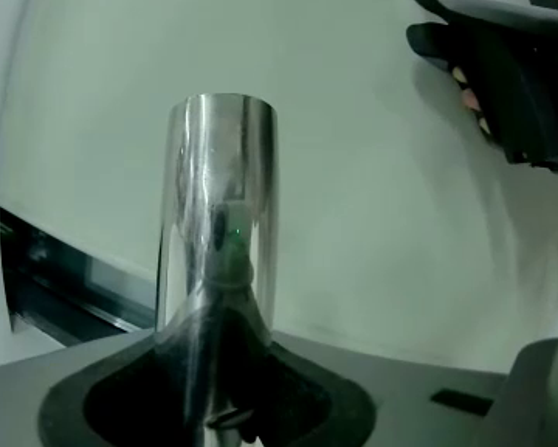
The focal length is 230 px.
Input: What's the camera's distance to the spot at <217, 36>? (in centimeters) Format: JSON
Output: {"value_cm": 17.9}
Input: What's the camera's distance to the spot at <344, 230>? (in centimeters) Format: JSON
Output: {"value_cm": 22.3}
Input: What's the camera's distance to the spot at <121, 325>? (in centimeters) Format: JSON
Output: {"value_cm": 39.4}
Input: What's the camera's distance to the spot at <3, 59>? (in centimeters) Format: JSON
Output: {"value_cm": 12.9}
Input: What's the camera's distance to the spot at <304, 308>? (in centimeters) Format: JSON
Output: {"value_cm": 21.5}
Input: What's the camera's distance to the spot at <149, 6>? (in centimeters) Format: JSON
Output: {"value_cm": 16.5}
